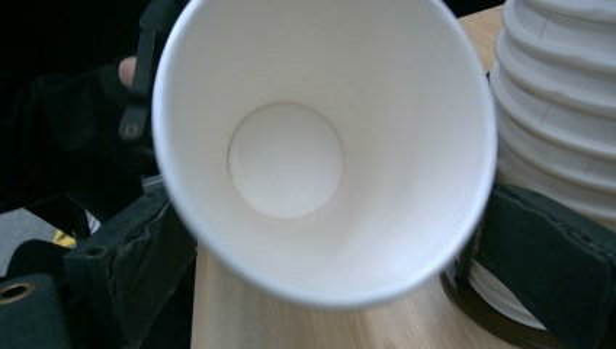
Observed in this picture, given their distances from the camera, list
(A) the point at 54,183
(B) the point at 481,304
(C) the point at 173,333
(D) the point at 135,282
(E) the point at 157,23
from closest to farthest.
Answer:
(D) the point at 135,282, (E) the point at 157,23, (B) the point at 481,304, (C) the point at 173,333, (A) the point at 54,183

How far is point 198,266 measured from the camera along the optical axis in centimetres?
26.7

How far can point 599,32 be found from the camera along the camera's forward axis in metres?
0.079

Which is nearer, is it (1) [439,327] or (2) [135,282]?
(2) [135,282]

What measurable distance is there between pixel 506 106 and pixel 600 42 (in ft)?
0.119

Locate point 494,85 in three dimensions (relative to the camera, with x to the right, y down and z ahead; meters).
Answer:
(0.074, -0.036, 0.124)

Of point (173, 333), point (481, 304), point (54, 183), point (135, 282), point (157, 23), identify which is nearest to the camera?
point (135, 282)

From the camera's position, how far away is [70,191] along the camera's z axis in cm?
38.9

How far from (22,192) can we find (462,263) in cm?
45.1

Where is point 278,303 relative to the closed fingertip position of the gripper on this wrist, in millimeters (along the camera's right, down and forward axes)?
(-30, 85, 117)

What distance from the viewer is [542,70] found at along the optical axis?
0.095m

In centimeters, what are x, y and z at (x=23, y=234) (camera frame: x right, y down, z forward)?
(-111.0, 23.3, 122.8)

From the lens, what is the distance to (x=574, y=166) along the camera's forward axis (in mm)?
99

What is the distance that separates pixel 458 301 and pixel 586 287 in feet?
0.500

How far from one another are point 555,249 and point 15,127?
433 mm

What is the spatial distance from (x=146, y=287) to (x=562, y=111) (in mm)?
121

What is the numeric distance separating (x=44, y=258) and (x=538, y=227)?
0.353 metres

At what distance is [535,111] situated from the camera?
0.102 meters

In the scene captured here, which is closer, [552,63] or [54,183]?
[552,63]

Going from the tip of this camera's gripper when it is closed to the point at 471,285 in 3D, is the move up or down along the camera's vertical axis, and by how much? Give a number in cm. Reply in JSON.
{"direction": "down", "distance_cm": 6.0}

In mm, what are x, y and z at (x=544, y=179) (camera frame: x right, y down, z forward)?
(84, 1, 110)

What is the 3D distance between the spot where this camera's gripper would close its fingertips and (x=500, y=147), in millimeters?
72

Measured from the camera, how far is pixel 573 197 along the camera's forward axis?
106 mm

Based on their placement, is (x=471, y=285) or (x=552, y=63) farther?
(x=471, y=285)

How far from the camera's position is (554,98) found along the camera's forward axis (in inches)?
3.65

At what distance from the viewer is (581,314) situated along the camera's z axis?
66 millimetres

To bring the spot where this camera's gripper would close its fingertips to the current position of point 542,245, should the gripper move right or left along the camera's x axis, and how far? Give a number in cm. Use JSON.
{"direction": "right", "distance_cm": 4.5}
